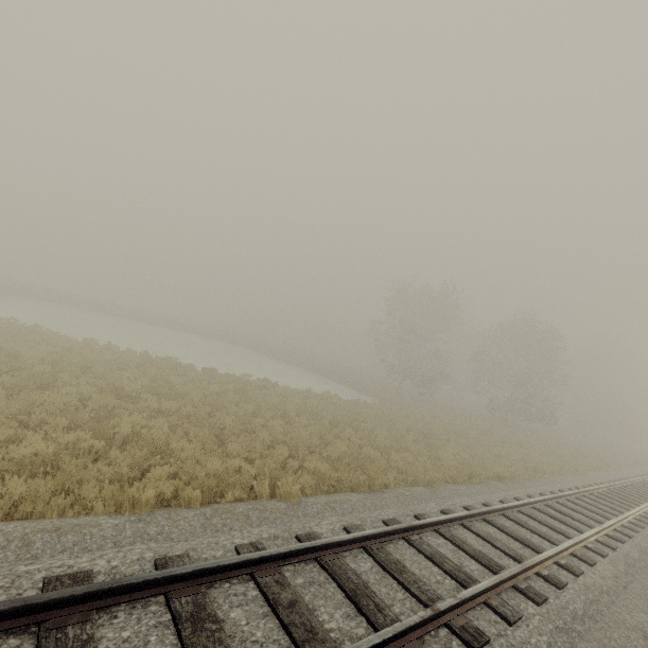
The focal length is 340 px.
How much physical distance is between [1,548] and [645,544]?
49.9ft

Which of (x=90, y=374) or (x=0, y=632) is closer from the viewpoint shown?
(x=0, y=632)

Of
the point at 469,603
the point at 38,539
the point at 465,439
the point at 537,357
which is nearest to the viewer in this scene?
the point at 38,539

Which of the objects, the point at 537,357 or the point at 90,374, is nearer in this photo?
the point at 90,374

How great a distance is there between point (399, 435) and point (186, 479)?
1103cm

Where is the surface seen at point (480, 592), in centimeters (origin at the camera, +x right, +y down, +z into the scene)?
(235, 404, 506)

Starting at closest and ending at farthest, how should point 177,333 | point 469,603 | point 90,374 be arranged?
1. point 469,603
2. point 90,374
3. point 177,333

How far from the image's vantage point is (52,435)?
720cm

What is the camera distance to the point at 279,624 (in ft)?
12.3

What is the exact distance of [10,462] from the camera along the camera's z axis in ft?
18.8

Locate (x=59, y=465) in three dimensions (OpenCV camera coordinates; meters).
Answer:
(-4.78, 2.57, 6.07)

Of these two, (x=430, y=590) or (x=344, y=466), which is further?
(x=344, y=466)

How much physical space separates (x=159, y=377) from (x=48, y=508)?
9.87 m

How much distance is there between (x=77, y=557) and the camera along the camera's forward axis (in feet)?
13.0

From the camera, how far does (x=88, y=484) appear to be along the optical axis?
6122 mm

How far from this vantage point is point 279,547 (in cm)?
470

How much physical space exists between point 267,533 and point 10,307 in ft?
100

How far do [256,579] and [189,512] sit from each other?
6.23ft

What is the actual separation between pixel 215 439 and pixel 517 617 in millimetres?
7584

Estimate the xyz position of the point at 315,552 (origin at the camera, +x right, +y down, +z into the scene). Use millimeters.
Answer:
(-130, 3448, 5055)

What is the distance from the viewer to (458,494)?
33.2 ft

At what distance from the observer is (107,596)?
11.1ft
